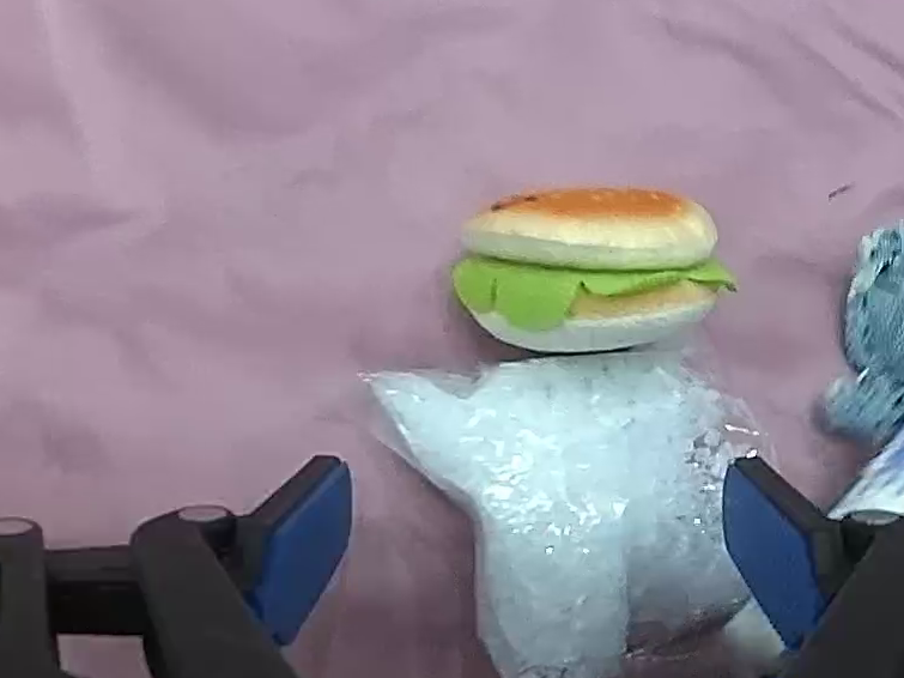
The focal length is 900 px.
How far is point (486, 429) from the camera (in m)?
0.165
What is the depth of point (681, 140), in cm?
23.2
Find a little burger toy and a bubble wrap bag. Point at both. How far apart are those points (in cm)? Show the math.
Little burger toy: at (572, 270), depth ~ 17.1 cm
Bubble wrap bag: at (586, 465), depth ~ 16.3 cm
Gap in the image plane ~ 3.6 cm
Depth gap = 17.1 - 16.3 = 0.8 cm
Straight-line distance = sqrt(gap in the image plane**2 + depth gap**2) = sqrt(3.6**2 + 0.8**2) = 3.7 cm
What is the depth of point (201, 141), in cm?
20.6
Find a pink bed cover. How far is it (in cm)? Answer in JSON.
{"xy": [93, 54], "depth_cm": 21.1}
